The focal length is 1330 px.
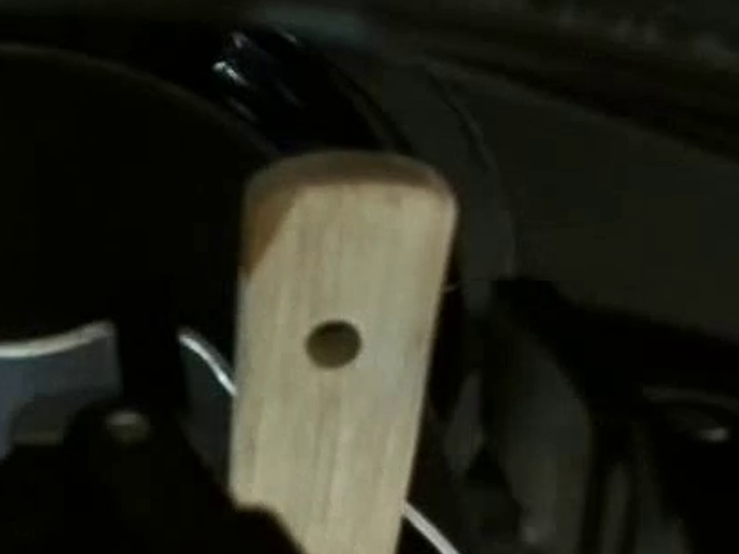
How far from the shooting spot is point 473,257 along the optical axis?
309 millimetres

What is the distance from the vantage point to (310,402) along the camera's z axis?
0.554ft

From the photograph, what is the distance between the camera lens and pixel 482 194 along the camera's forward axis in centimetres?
29.9

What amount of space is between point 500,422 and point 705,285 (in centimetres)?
17.0

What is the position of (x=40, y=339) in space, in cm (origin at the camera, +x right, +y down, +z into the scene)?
(-4.3, 0.8, 17.2)

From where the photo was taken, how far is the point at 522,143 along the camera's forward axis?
0.973 ft

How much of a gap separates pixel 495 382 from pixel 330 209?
1.38 inches

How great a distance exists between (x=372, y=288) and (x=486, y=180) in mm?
139

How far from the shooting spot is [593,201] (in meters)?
0.309

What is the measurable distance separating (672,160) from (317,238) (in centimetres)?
16.5

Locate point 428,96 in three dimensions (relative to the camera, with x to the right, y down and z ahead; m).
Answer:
(0.011, -0.037, 0.281)

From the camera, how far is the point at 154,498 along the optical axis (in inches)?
4.39

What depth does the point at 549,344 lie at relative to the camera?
157 millimetres

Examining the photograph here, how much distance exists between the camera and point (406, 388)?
171 millimetres

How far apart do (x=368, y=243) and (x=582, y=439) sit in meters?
0.033

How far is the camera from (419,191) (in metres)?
0.158

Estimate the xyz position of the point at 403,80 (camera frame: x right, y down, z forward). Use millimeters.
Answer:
(6, -40, 277)
